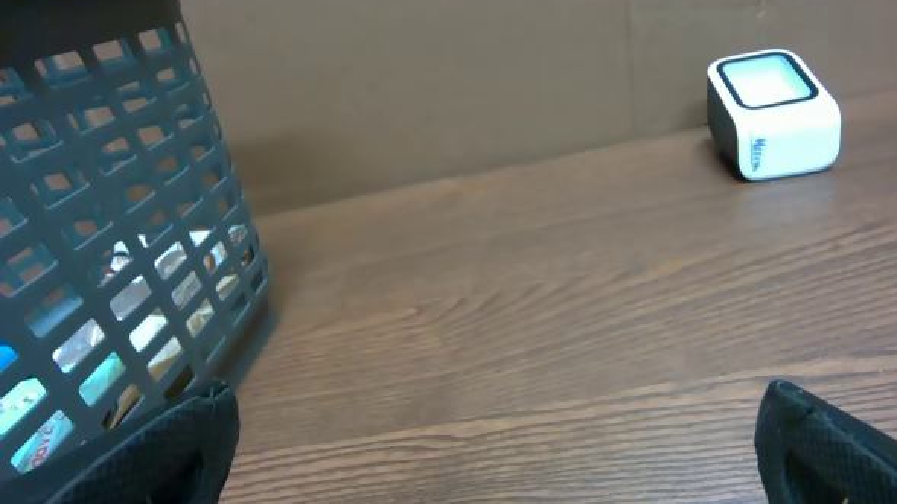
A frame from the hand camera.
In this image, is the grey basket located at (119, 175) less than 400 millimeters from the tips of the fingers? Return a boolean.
True

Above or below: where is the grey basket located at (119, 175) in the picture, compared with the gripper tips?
Above

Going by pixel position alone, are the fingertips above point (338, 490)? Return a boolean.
True

